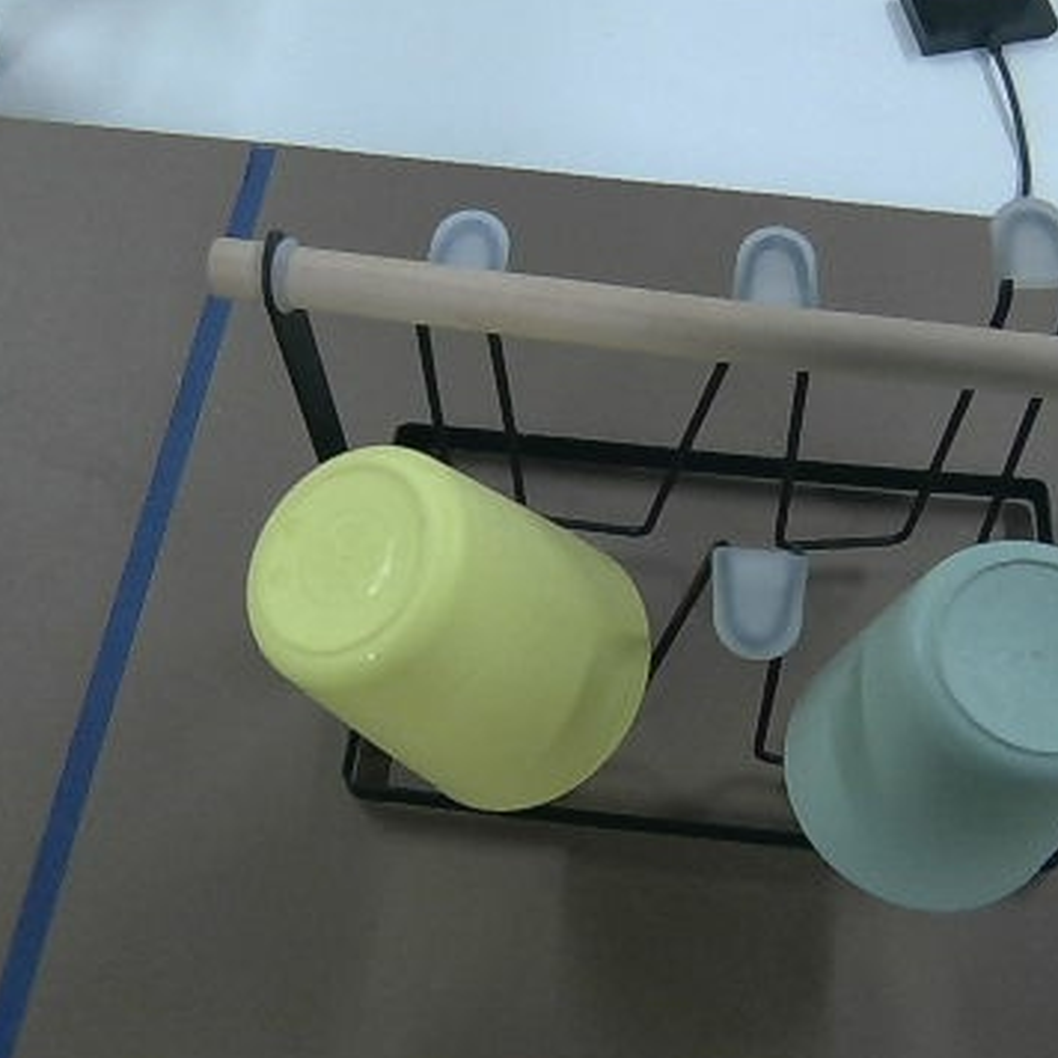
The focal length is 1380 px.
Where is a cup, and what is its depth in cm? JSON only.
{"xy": [468, 637], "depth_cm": 29.8}
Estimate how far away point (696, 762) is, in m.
0.44
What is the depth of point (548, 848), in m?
0.43
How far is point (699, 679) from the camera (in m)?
0.46
